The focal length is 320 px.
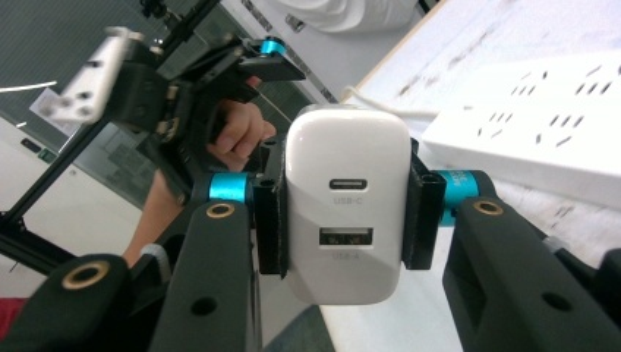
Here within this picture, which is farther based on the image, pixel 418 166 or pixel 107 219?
pixel 107 219

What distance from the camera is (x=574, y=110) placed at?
178mm

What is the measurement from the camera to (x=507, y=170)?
20.3cm

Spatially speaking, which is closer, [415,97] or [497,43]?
[497,43]

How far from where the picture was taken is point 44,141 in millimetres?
1821

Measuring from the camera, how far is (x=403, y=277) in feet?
0.738

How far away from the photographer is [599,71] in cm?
18.4

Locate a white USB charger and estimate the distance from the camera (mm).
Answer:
(346, 198), 93 mm

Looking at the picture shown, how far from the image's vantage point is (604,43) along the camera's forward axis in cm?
23.4

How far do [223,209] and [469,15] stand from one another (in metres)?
0.487

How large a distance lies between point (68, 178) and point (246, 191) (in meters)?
2.445

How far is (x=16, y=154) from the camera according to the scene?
6.064 feet

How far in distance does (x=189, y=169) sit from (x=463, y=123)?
20.4 centimetres

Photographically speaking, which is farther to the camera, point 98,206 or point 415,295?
point 98,206

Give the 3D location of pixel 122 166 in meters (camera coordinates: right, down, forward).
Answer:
(-1.213, -0.067, 2.051)

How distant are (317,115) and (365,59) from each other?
1885 millimetres

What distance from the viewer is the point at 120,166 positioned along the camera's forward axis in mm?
2049

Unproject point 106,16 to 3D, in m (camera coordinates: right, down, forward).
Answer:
(-1.074, -0.845, 1.667)
